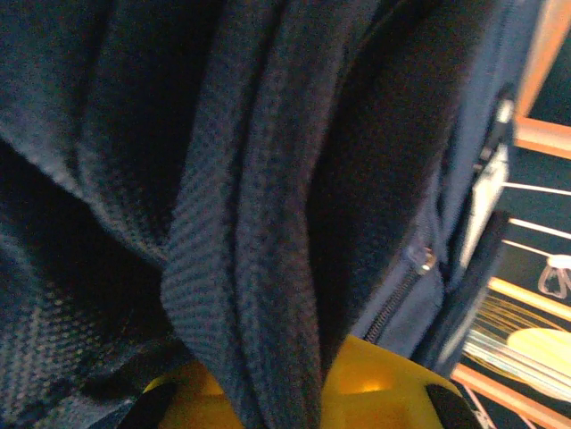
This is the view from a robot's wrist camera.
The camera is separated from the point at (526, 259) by 58 cm.
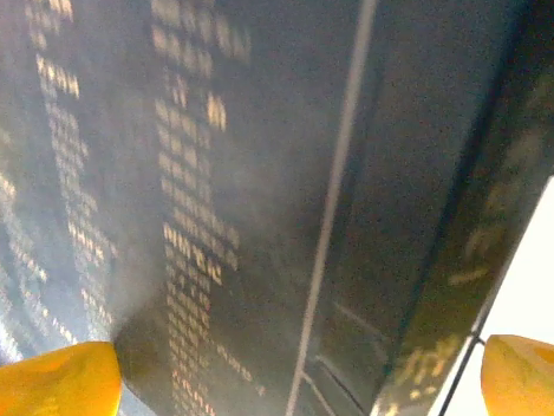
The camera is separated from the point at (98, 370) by 9 cm.
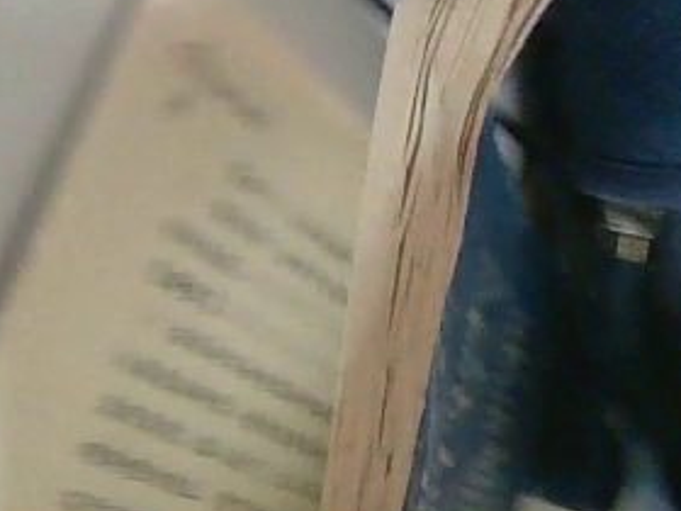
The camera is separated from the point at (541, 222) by 21 cm.
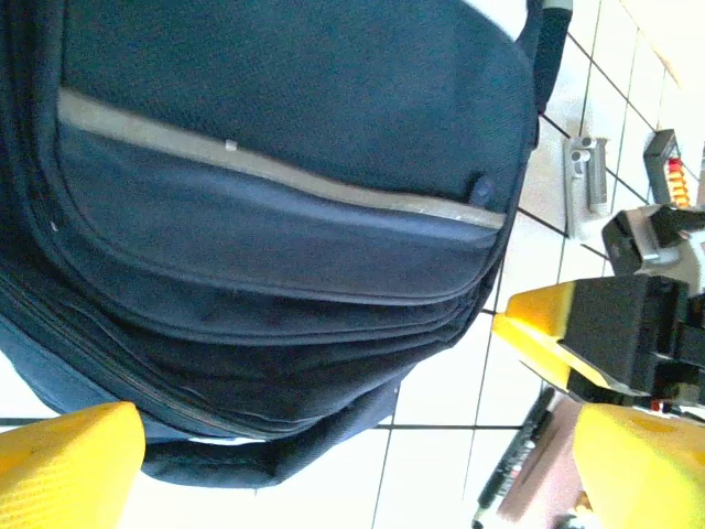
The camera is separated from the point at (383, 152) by 22 cm.
